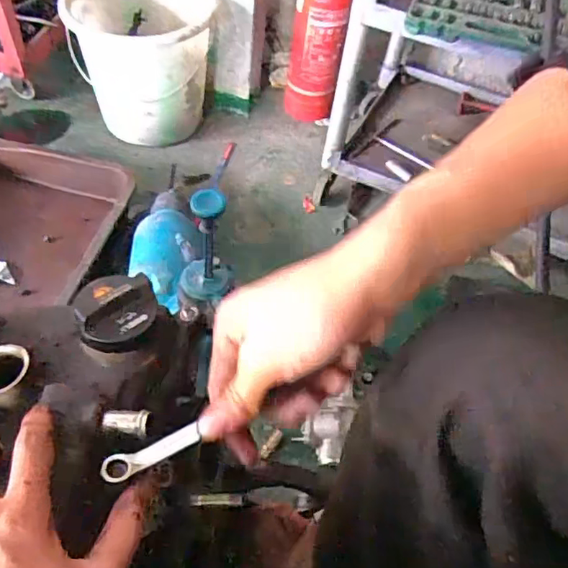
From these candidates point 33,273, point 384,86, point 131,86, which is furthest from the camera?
point 384,86

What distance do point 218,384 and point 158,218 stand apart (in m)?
0.793

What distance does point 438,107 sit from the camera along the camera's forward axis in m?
1.429

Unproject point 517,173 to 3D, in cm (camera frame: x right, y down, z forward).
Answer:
(11.5, -5.4, 28.4)

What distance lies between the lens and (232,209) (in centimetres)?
125.9

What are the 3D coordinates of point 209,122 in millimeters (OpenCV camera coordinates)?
(-192, -411, 1419)

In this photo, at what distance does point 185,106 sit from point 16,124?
414 mm

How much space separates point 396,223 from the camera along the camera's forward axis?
0.276 meters

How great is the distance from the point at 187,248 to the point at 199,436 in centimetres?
57.2

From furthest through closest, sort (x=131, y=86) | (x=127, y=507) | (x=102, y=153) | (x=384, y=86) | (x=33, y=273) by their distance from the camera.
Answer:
1. (x=384, y=86)
2. (x=102, y=153)
3. (x=131, y=86)
4. (x=33, y=273)
5. (x=127, y=507)

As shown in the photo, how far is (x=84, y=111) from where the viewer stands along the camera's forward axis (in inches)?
56.91

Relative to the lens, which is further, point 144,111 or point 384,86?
point 384,86

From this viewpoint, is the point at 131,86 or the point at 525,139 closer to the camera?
the point at 525,139

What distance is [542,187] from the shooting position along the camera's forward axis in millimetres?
290

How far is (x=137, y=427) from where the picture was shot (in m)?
0.303

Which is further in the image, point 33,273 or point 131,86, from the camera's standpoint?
point 131,86

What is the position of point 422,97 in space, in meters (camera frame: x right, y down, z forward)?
(0.346, -0.469, 1.434)

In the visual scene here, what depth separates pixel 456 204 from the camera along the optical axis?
0.919 feet

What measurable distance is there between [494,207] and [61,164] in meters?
1.082

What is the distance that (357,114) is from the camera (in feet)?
5.079

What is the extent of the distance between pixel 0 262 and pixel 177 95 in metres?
0.535

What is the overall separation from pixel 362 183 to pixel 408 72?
15.05 inches

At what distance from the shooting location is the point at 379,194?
1.307 m
